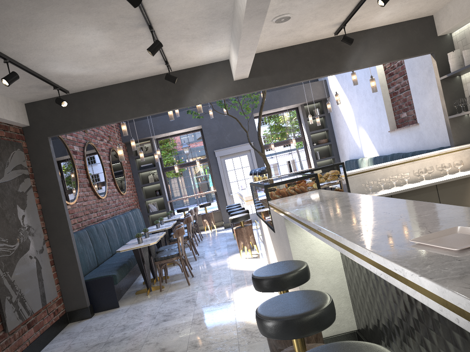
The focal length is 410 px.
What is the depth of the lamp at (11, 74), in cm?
376.9
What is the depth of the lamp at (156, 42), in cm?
382.3
